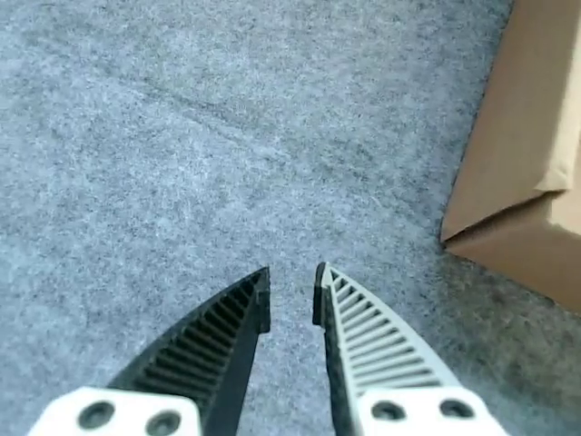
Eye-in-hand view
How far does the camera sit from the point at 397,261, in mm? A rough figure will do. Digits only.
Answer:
158
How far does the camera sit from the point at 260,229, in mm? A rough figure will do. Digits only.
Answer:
157
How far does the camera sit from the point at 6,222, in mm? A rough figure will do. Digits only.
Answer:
152
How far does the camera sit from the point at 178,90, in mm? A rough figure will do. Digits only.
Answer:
172
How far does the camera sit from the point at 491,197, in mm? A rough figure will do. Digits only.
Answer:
128
